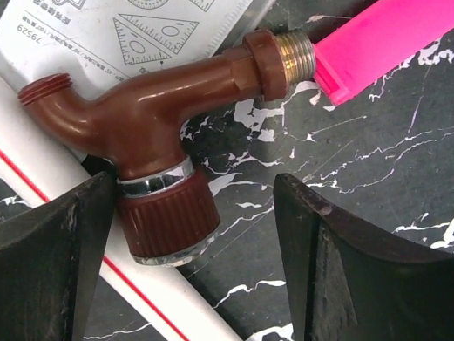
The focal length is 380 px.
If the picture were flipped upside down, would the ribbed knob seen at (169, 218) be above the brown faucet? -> yes
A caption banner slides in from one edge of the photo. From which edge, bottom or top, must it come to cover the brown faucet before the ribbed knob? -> top
